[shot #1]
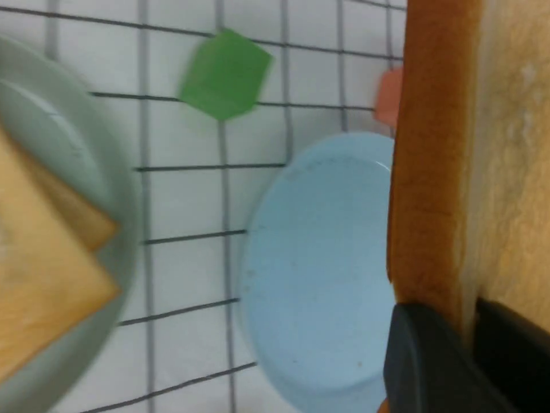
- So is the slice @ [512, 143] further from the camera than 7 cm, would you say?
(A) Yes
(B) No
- (A)
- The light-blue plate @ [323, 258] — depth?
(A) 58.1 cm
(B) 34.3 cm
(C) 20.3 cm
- (B)
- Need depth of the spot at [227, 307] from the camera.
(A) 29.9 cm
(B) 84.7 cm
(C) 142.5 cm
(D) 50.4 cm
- (A)
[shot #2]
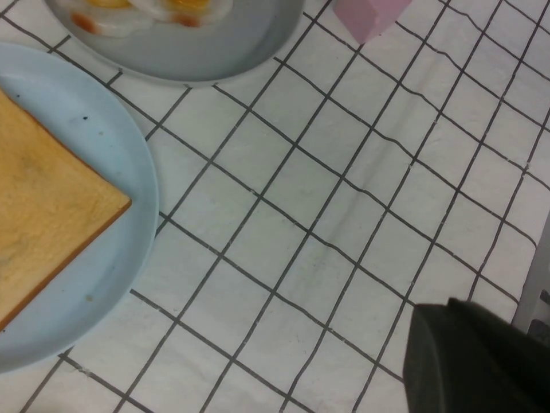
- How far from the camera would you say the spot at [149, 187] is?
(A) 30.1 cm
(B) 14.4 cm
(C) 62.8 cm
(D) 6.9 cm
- (A)
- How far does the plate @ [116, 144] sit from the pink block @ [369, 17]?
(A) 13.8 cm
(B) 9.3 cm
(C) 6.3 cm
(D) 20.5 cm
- (D)
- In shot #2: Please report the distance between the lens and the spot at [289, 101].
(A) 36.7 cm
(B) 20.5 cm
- (A)
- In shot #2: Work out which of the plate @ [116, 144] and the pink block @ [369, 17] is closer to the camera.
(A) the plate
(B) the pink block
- (A)
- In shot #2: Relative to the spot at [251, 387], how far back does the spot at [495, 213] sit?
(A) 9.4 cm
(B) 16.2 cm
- (A)
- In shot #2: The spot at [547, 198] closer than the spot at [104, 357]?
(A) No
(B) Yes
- (A)
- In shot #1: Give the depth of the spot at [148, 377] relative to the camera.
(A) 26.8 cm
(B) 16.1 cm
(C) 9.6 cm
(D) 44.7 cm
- (A)
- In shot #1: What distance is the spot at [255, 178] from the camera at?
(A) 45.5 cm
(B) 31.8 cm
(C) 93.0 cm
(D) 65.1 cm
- (B)
